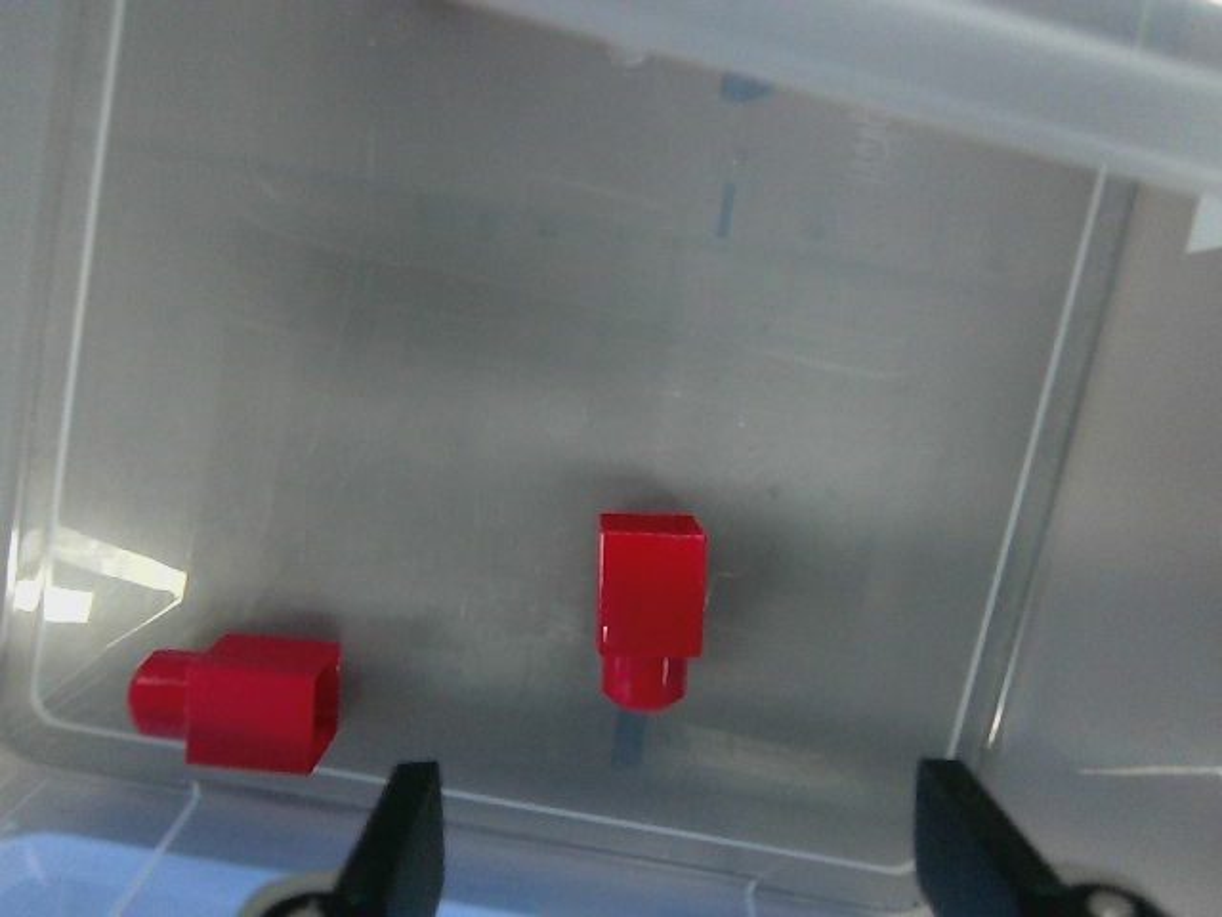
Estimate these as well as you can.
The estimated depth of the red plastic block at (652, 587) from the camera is 0.267 meters.
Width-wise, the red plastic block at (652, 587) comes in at 0.032 meters.
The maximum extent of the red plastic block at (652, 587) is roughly 0.060 meters.
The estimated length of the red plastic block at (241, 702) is 0.062 meters.
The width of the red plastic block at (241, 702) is 0.039 meters.
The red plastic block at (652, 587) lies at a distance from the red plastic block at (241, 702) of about 0.129 meters.
